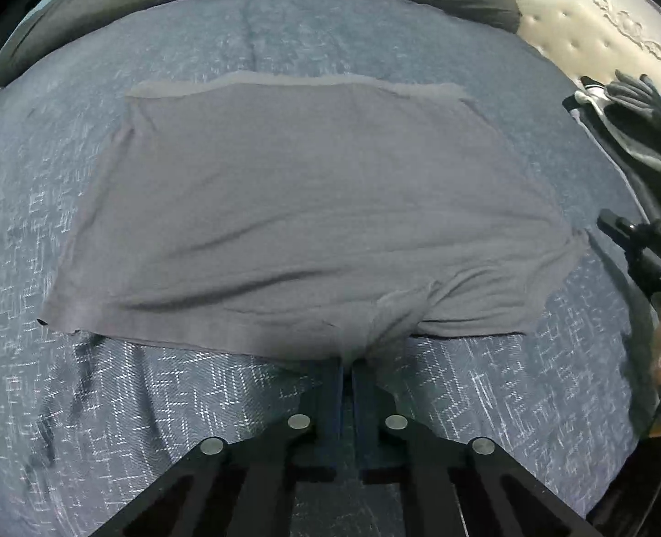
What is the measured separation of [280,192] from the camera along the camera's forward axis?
6.09 inches

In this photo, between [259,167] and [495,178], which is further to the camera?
[495,178]

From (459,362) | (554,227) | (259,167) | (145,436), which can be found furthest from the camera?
(554,227)

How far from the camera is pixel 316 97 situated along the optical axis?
20.4 centimetres

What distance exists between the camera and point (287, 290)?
5.26 inches

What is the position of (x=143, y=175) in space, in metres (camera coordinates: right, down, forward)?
(-0.119, -0.061, 0.145)

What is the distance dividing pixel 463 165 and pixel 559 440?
0.713 feet

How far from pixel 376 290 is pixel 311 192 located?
6.6 centimetres

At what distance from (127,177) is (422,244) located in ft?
0.621

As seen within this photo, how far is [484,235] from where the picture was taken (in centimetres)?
16.6

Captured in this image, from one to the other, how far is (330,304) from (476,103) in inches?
12.32

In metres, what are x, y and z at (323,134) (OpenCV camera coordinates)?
(-0.006, -0.094, 0.183)

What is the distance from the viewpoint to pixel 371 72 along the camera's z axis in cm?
24.8

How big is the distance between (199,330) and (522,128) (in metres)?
0.405

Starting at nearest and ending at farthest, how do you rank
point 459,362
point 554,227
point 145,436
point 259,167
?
point 145,436, point 459,362, point 259,167, point 554,227

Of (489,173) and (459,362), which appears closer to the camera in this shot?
(459,362)

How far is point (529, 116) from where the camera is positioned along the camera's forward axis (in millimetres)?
300

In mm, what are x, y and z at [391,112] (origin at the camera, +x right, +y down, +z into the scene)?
(50, -135, 213)

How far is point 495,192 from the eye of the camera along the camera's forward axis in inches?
7.42

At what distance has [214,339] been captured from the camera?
0.120 metres

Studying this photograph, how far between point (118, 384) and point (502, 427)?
205 mm

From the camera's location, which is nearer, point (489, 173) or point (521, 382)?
point (521, 382)

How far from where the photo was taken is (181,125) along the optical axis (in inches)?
6.55
